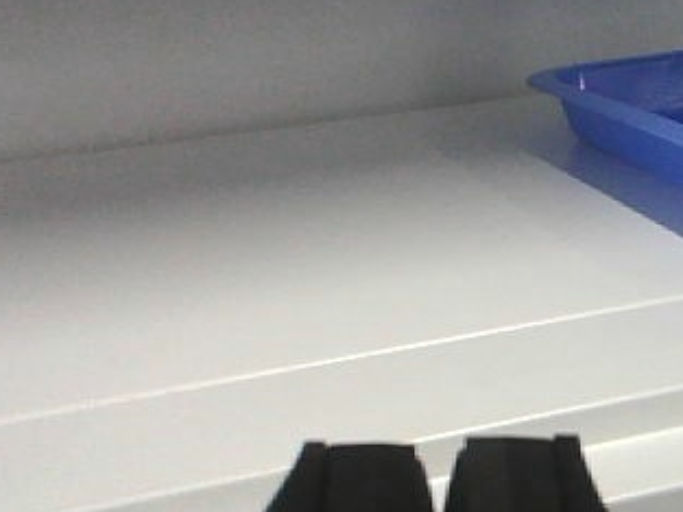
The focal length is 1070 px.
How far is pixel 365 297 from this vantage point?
0.344m

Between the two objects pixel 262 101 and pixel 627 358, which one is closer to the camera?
pixel 627 358

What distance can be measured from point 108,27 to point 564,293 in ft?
1.200

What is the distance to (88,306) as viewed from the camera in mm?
369

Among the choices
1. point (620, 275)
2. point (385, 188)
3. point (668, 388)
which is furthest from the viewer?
point (385, 188)

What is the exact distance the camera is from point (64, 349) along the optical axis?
333 millimetres

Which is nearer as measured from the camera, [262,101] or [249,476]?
[249,476]

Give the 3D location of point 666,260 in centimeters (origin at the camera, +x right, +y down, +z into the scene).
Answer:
(10.5, 0.1, 34.1)

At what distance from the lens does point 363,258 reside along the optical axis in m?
0.385

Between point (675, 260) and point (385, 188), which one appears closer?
point (675, 260)

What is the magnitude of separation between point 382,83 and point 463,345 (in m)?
0.363

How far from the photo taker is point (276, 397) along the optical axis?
28.1cm

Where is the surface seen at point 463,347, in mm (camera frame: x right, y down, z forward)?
(34, 25, 297)

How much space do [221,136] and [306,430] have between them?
1.275 ft

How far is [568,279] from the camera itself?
33.6cm

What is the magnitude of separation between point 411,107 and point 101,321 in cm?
33.3

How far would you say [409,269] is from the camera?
1.205 feet

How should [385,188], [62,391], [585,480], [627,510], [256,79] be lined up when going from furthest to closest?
[256,79]
[385,188]
[62,391]
[627,510]
[585,480]

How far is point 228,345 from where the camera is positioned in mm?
321

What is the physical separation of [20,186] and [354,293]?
0.871 feet

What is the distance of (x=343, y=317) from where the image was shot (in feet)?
1.086

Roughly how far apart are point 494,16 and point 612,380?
0.412m

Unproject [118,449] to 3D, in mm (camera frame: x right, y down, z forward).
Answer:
(-53, 46, 265)
